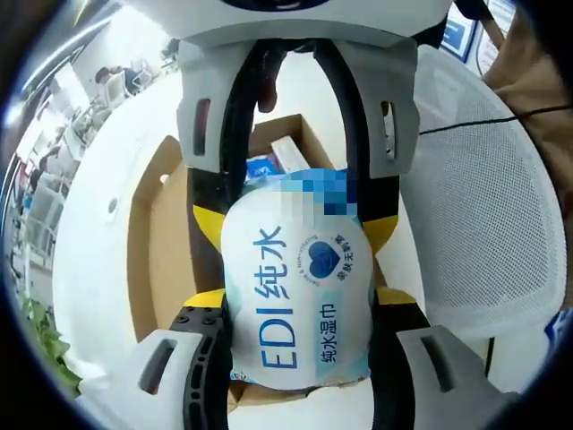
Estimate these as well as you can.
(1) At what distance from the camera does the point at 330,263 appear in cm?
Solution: 7.6 centimetres
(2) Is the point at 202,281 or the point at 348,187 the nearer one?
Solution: The point at 348,187
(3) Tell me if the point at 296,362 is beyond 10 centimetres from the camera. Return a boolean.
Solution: False
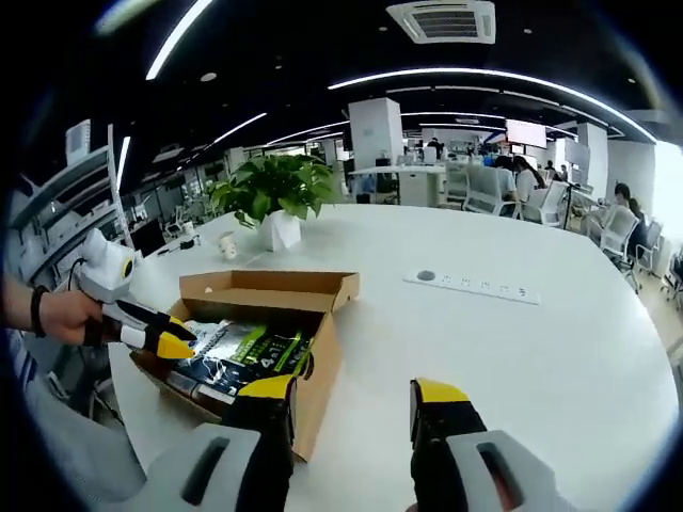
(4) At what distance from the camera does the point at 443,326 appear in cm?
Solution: 32.4 centimetres
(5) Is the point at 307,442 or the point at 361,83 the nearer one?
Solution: The point at 307,442
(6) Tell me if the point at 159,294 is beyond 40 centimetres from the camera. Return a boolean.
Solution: True
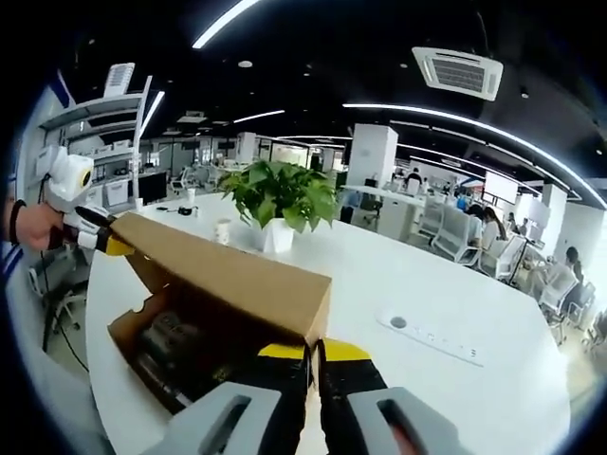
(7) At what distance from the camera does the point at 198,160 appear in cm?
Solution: 528.2 centimetres
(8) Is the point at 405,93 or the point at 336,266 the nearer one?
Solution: The point at 336,266
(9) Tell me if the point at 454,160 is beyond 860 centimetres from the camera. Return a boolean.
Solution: False
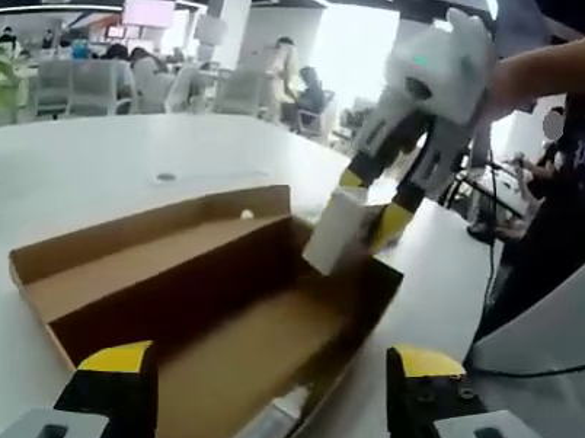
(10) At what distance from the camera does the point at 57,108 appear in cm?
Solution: 201.8 centimetres
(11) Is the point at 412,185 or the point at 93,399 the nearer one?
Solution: The point at 93,399
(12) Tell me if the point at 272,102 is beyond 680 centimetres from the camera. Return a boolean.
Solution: False
